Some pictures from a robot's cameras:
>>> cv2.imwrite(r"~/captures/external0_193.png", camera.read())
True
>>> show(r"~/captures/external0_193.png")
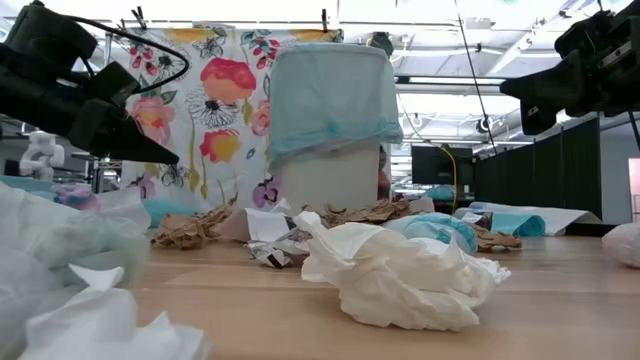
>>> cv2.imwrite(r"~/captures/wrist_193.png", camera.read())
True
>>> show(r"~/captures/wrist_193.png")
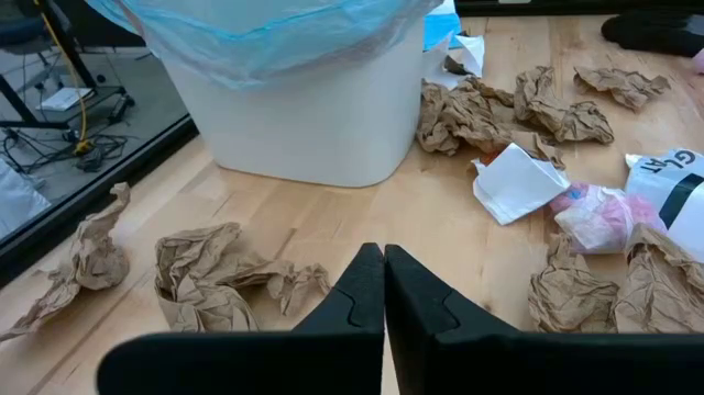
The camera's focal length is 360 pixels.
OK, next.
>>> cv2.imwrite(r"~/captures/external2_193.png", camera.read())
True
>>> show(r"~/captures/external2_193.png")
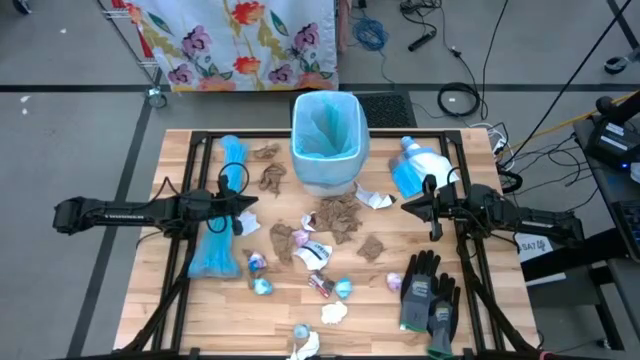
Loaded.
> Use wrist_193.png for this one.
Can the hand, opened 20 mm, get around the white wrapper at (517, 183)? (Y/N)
N
